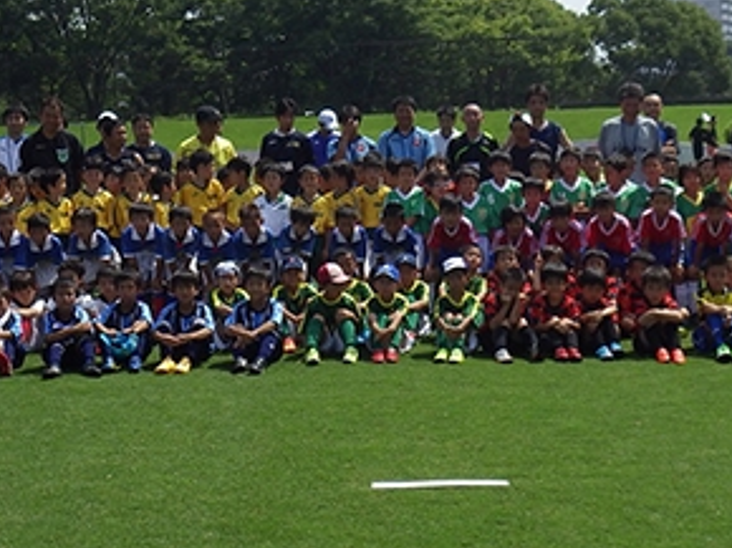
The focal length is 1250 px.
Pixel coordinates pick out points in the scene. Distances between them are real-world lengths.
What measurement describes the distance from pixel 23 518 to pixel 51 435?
1533mm

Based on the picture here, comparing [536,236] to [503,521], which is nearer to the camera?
[503,521]

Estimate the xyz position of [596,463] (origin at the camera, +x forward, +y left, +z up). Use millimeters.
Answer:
(6367, -1159, -952)

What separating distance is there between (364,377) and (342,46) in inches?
1658

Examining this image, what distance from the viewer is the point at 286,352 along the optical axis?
9527 mm

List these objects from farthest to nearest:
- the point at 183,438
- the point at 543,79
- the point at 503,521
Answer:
the point at 543,79 > the point at 183,438 > the point at 503,521

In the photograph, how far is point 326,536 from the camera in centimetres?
528

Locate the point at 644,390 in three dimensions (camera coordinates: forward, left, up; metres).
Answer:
(8.17, -1.80, -0.75)

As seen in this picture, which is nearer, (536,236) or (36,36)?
(536,236)

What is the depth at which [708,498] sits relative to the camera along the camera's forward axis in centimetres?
581

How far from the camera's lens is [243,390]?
8.31 meters

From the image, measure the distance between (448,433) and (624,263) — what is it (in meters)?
3.78

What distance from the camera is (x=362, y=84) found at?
4853cm

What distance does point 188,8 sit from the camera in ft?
177

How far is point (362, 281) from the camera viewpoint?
32.3ft

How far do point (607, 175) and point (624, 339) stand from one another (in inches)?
65.2

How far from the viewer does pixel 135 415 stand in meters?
7.55

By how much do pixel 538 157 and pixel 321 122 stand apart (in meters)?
2.37

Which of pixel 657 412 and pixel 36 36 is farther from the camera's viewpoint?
pixel 36 36

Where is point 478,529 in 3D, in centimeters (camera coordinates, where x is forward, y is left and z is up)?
(536, -47, -108)

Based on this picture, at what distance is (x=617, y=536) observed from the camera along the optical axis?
5.28 metres

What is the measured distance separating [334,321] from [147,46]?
45128mm

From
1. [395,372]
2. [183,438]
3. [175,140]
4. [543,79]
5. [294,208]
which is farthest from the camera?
[543,79]
